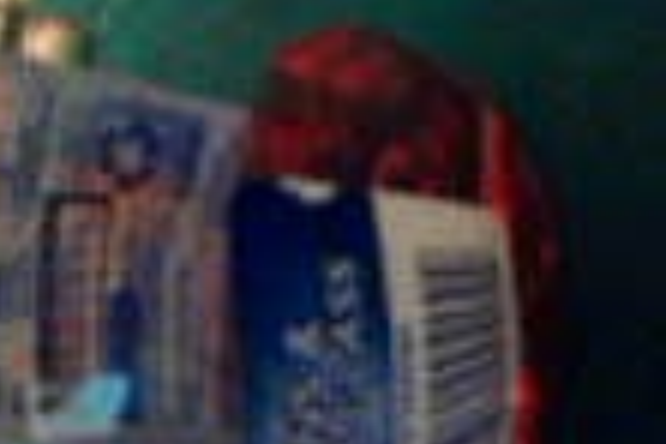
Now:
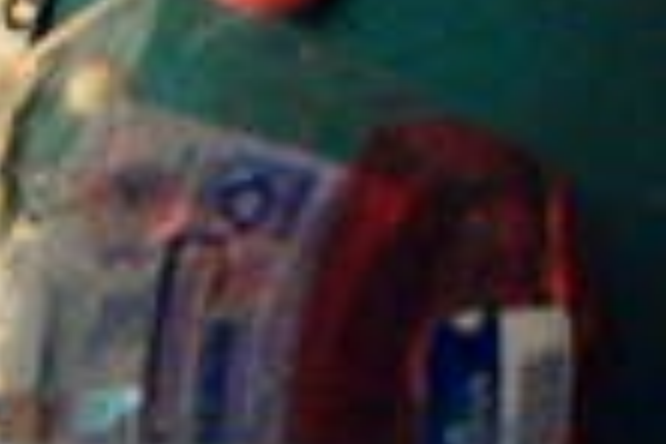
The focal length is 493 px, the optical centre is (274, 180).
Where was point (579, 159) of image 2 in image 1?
[509, 44]
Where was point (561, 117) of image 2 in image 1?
[488, 4]
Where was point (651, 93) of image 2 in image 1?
out of view
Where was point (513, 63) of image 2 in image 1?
out of view
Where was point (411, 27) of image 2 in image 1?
out of view
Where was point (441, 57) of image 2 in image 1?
out of view
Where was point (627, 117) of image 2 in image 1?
out of view
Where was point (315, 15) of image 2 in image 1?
out of view
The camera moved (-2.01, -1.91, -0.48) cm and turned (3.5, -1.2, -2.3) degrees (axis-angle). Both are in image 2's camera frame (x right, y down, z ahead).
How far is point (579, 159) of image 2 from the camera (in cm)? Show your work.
Same point in image 1: (509, 44)
Lens distortion: too large to triangulate
Estimated depth ≈ 11.7 cm
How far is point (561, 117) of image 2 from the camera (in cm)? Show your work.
Same point in image 1: (488, 4)
Lens distortion: too large to triangulate
Estimated depth ≈ 12.3 cm
